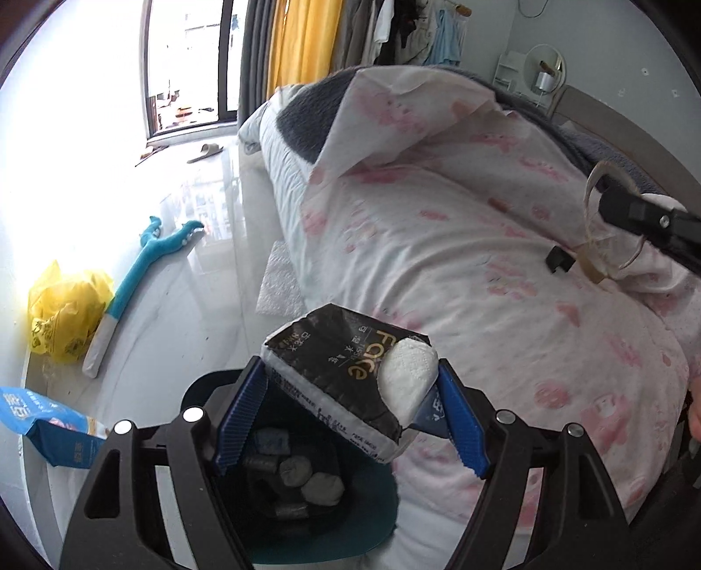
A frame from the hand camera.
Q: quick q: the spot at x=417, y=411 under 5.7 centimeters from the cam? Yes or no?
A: No.
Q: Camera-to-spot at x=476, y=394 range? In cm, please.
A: 8.3 centimeters.
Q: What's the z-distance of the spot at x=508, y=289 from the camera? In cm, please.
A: 18.8 centimeters.
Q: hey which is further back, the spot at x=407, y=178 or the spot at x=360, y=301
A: The spot at x=407, y=178.
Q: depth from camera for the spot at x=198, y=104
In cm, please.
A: 195.2 centimeters.
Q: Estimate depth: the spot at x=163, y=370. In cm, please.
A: 50.3 centimeters.
